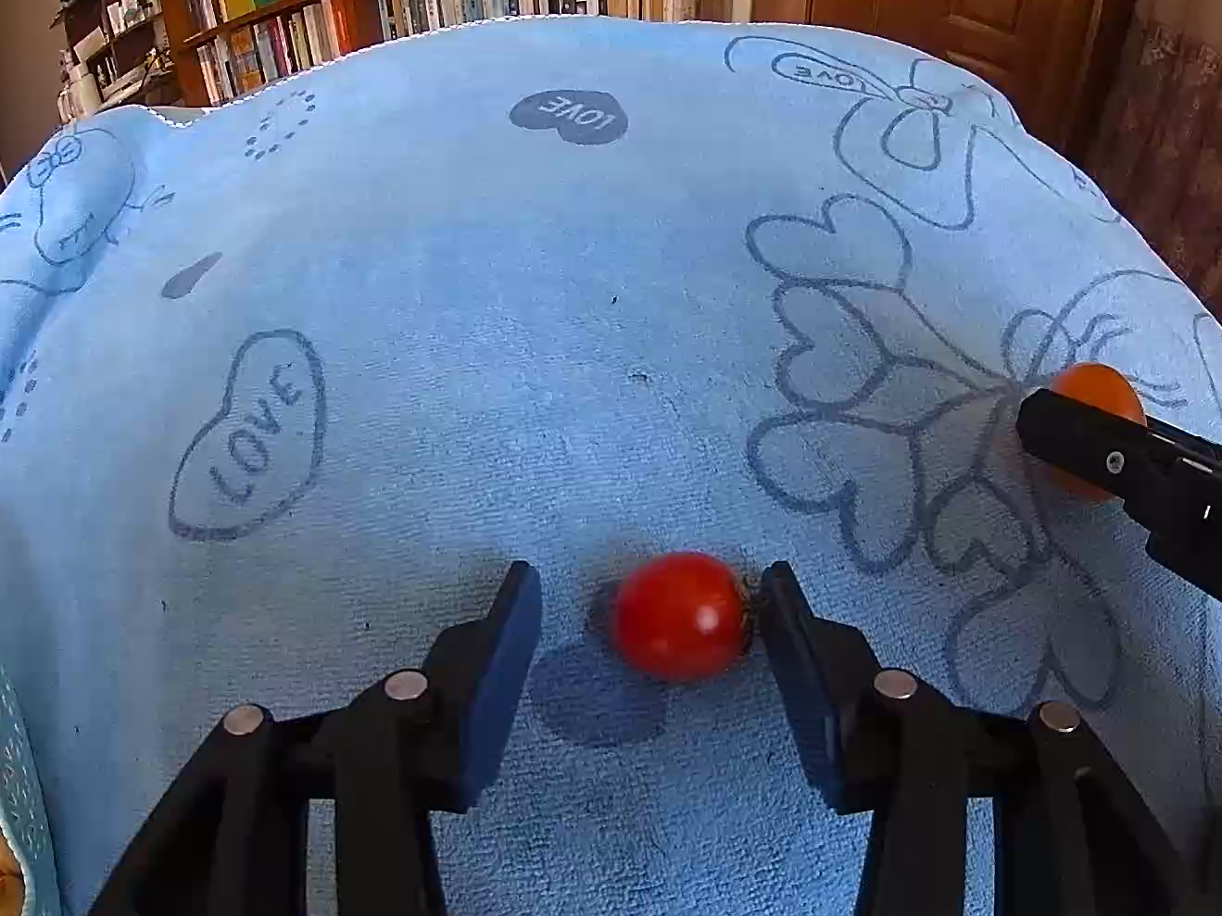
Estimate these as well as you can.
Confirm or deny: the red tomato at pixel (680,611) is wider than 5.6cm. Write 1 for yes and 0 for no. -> 0
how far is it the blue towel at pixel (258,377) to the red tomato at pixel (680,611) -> Roughly 15.5cm in a straight line.
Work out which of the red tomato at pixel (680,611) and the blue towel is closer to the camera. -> The red tomato is closer.
